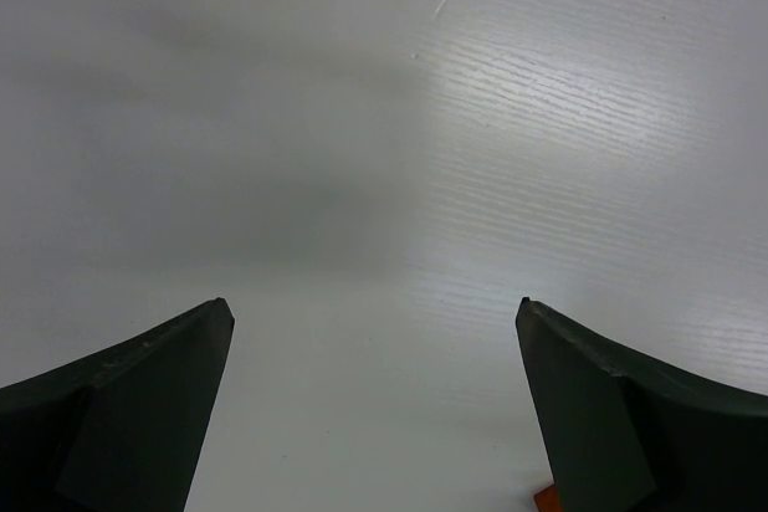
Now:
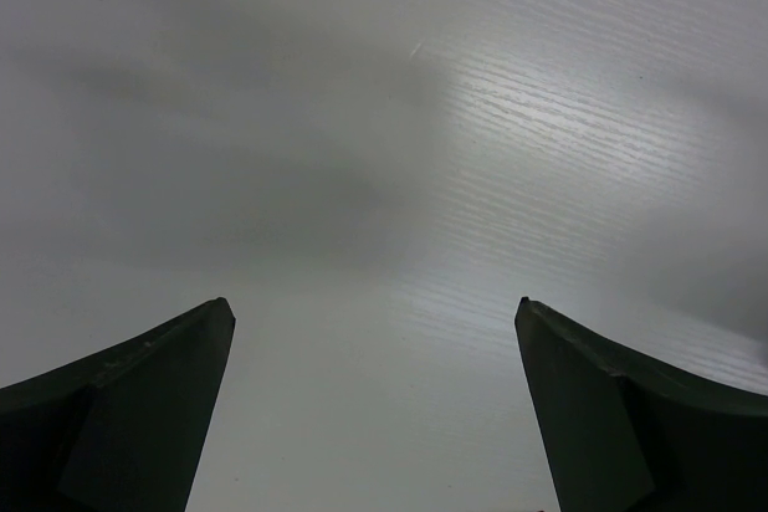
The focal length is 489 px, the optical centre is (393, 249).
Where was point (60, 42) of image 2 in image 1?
[88, 26]
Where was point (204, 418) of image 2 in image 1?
on the gripper
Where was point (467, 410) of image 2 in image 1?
[509, 369]
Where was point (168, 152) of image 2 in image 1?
[201, 129]
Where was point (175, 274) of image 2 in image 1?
[214, 252]
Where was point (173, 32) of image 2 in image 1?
[200, 7]
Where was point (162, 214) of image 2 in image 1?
[198, 193]
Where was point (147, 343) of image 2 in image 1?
on the gripper
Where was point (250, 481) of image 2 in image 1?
[298, 457]
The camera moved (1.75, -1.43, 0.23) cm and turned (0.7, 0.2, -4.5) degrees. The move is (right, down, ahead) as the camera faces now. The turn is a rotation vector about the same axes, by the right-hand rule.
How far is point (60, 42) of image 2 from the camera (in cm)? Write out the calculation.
Match in image 1: (88, 26)
Lens distortion: small
Corrected for the turn = (88, 26) rotated by (-0.7, -0.2, 4.5) degrees = (106, 10)
Disparity in x = 106 - 60 = 46 px
Pixels from centre = 106 - 393 = -287 px
Depth = (focal length * move right - pixels from centre * move ahead) / disparity = (489 * 1.75 - (-287) * 0.23) / 46 = (855.75 - (-66.01)) / 46 = 921.76 / 46 = 20.0 cm
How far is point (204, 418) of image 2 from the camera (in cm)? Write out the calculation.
Match in image 1: it moves with the camera, so can't triangulate
Estimated depth ~ 12.7 cm
